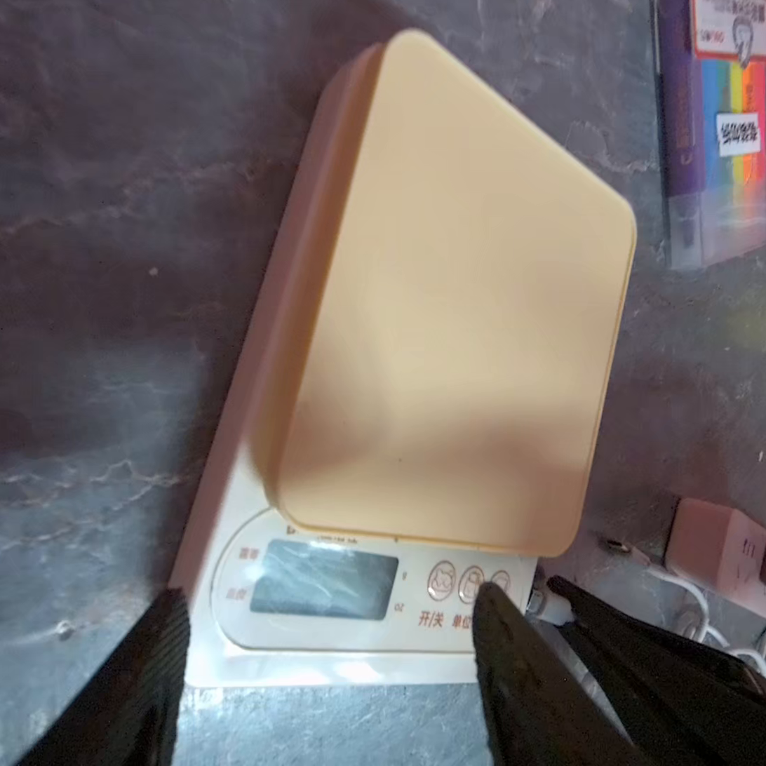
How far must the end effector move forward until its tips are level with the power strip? approx. 0.117 metres
